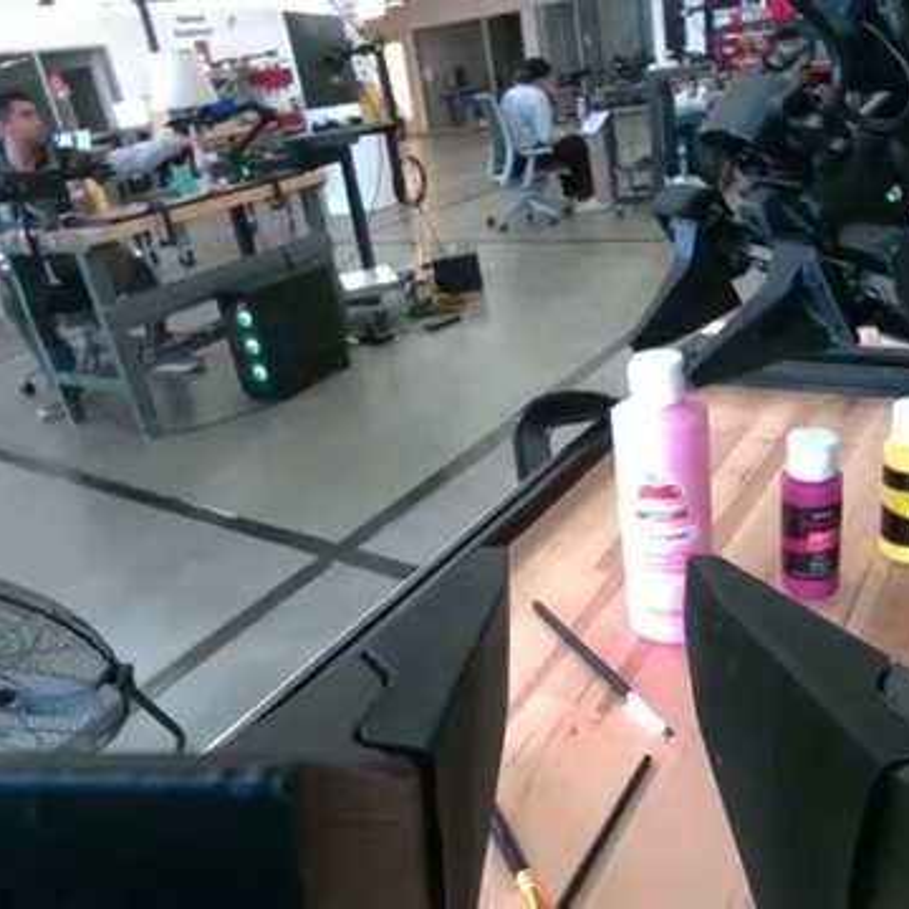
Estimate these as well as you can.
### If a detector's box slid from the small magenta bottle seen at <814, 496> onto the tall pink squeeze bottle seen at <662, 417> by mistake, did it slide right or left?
Left.

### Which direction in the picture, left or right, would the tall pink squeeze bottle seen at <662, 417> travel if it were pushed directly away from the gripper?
Right.

